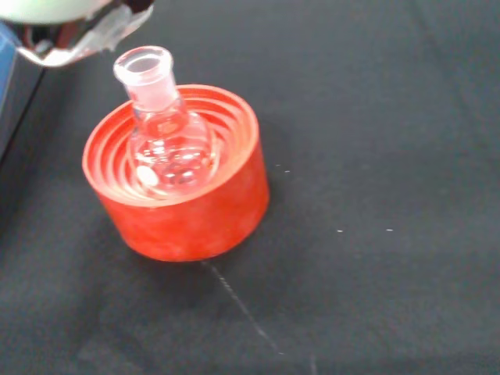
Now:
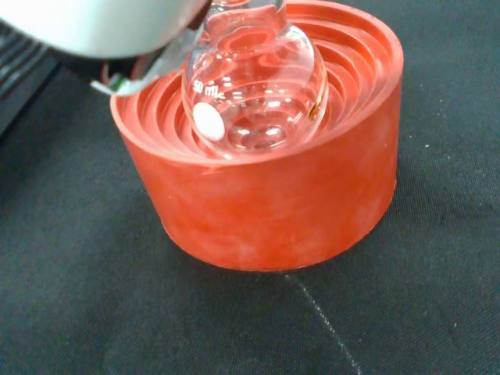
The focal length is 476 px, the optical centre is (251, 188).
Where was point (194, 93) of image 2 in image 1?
[137, 160]
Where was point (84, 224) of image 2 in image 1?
[69, 241]
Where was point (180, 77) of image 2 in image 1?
[124, 142]
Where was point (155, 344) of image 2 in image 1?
[128, 310]
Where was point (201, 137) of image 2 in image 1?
[145, 184]
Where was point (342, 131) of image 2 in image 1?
[225, 181]
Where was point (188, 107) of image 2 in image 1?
[134, 166]
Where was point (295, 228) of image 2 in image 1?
[205, 235]
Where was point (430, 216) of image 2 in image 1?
[286, 218]
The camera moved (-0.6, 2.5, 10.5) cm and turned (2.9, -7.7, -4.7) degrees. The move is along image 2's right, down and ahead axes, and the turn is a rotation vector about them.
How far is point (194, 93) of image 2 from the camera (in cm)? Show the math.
In image 1: (137, 160)
Lens distortion: small
Corrected for the turn = (137, 160) rotated by (-2.9, 7.7, 4.7) degrees = (205, 178)
Parallax in y = 178 - 93 = 85 px
Pixels from centre = 178 - 188 = -10 px
Depth = (focal length · move down - pixels from centre · move ahead) / parallax = (476 · 2.5 - (-10) · 10.5) / 85 = (1190 - (-105)) / 85 = 1295 / 85 = 15.2 cm
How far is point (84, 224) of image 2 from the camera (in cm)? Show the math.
In image 1: (69, 241)
Lens distortion: small
Corrected for the turn = (69, 241) rotated by (-2.9, 7.7, 4.7) degrees = (134, 251)
Parallax in x = 134 - 84 = 50 px
Pixels from centre = 134 - 251 = -117 px
Depth = (focal length · move right - pixels from centre · move ahead) / parallax = (476 · (-0.6) - (-117) · 10.5) / 50 = (-285.6 - (-1228.5)) / 50 = 942.9 / 50 = 18.9 cm
